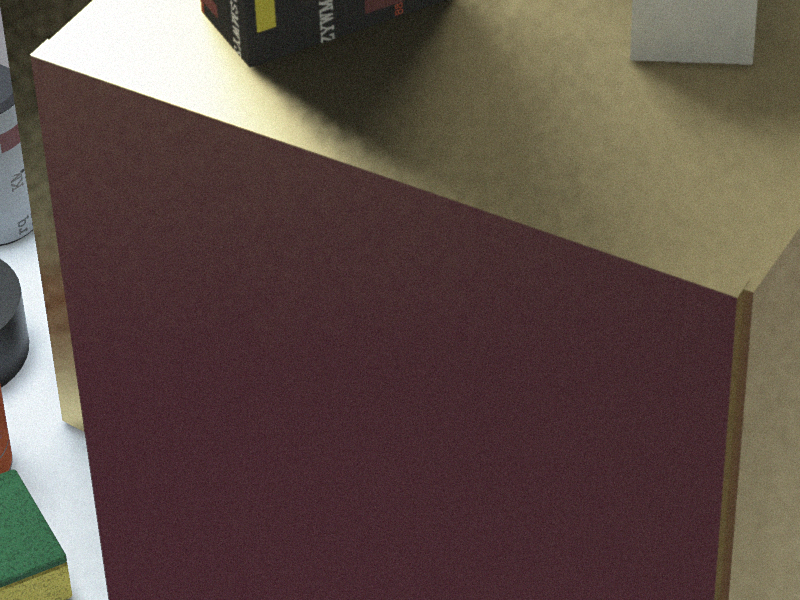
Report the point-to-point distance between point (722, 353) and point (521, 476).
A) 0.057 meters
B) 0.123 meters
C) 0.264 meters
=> B
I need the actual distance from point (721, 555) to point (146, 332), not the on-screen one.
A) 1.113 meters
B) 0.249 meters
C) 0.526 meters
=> B
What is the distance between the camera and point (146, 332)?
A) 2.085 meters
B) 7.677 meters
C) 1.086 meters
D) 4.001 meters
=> C
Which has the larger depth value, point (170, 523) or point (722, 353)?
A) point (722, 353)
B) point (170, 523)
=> B
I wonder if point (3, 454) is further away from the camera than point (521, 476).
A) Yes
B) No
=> A
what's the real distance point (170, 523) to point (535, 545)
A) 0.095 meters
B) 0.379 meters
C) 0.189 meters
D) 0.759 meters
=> C
